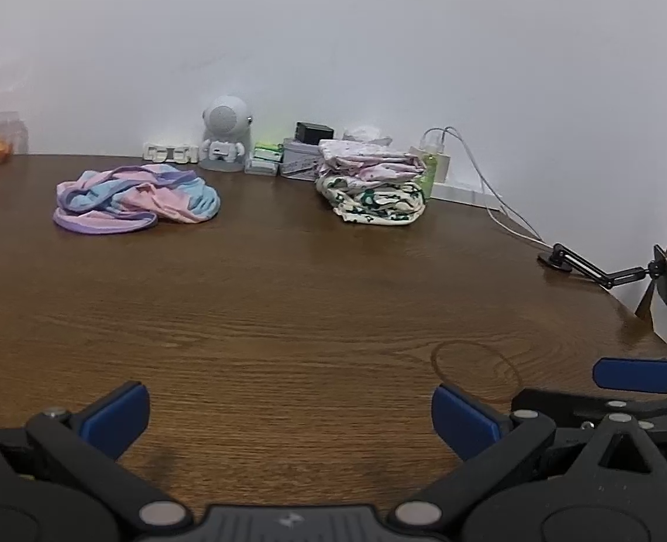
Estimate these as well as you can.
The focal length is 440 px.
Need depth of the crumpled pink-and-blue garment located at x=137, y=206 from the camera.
Around 0.447 metres

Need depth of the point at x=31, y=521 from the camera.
Around 0.046 metres

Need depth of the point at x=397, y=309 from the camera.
Around 0.385 metres

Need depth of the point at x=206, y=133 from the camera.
Around 0.761 metres

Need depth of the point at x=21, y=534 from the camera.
Around 0.042 metres

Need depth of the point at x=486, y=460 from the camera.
Around 0.077 metres

